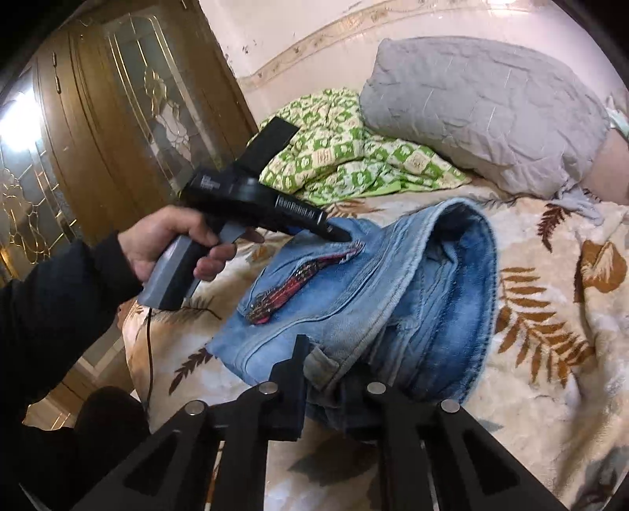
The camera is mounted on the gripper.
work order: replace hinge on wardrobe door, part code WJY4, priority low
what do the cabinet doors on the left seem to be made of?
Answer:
they look like brown wood with decorated glass panels.
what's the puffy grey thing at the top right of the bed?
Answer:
it looks like a pillow with a quilted grey cover.
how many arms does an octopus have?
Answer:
eight
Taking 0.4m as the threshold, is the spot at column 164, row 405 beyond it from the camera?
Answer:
no
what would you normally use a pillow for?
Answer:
resting your head on
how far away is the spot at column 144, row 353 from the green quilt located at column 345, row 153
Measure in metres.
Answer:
0.534m
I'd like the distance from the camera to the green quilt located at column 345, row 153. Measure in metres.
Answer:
0.464m
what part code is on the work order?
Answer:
the part code is WJY4.
